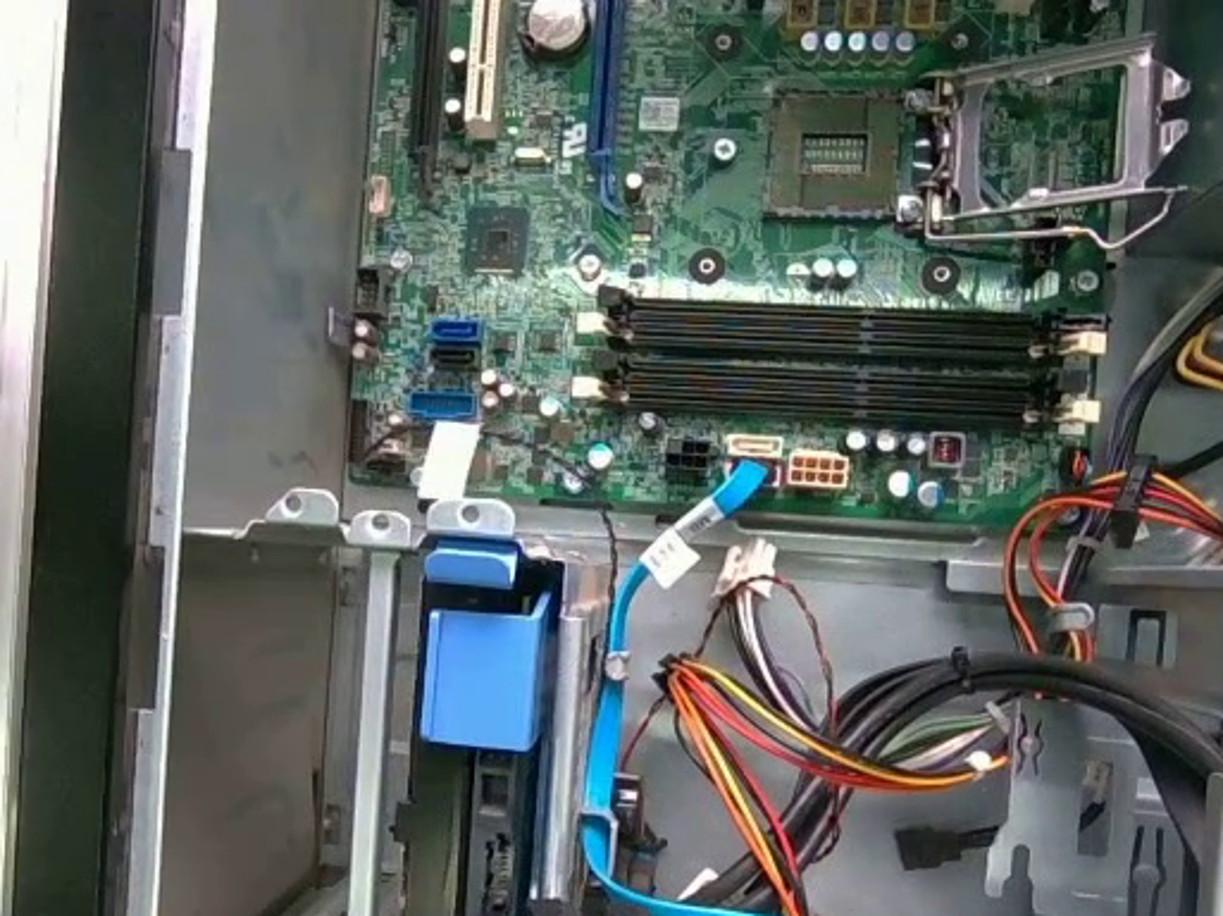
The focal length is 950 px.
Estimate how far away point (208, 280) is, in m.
0.24
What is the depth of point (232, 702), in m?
0.27
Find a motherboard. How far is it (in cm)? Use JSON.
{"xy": [663, 254], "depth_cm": 31.7}
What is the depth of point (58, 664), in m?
0.18
